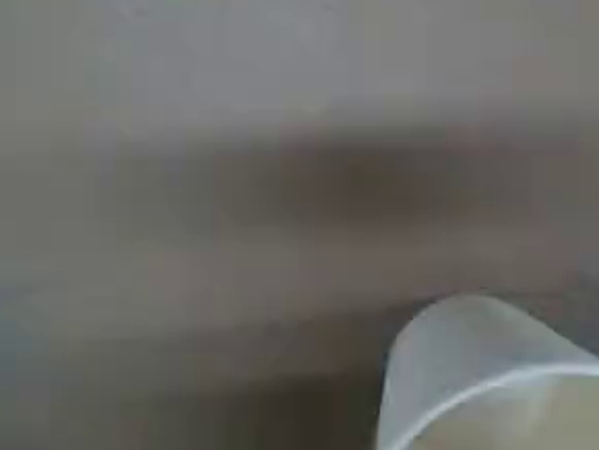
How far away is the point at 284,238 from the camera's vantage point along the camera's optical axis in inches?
9.74

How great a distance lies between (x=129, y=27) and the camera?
0.794 feet

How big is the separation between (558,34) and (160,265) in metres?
0.139

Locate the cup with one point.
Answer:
[579,440]

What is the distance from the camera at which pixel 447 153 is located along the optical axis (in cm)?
24.2

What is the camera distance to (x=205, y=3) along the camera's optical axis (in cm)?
24.0

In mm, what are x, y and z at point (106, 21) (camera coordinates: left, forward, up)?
(54, 242, 58)

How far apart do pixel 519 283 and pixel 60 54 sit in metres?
0.152

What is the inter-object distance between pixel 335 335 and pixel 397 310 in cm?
2.1

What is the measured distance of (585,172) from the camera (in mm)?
240

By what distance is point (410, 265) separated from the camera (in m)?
0.247

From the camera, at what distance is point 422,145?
0.242m

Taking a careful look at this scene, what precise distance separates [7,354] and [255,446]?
0.080m

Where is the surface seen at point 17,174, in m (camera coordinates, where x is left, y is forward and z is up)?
(0.081, 0.249, 0.014)

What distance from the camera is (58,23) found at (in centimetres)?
24.3

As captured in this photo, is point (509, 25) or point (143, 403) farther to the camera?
point (143, 403)
